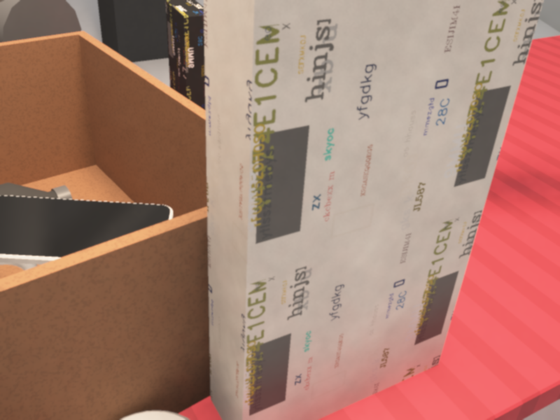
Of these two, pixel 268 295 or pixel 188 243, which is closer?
pixel 268 295

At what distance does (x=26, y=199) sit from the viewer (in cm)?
49.0

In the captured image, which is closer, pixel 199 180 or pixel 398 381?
pixel 398 381

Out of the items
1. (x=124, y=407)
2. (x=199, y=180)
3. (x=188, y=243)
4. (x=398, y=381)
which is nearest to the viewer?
(x=188, y=243)

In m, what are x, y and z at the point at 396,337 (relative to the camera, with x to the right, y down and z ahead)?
(0.088, 0.097, 0.445)

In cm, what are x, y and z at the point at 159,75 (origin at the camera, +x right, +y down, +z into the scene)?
(-56.2, -62.7, 273.7)

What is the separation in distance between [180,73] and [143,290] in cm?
51.6

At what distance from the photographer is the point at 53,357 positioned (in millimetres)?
345

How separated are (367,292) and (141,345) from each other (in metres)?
0.155

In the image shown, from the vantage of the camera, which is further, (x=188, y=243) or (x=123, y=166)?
(x=123, y=166)

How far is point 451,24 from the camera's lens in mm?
311

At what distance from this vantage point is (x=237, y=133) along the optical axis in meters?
0.295

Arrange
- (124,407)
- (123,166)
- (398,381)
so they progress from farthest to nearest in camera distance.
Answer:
(123,166) > (398,381) > (124,407)

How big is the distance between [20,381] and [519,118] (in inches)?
33.74

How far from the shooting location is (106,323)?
35.9 centimetres

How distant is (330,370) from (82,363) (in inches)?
6.68

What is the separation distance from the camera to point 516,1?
326 mm

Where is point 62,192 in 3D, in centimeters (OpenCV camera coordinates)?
(-22.5, -1.8, 60.8)

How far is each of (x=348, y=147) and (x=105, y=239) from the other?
23.2 cm

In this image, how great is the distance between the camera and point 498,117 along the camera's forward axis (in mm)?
371

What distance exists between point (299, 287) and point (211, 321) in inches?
3.36

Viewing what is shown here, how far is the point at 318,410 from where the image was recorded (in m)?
0.442

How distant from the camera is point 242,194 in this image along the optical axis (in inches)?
12.14
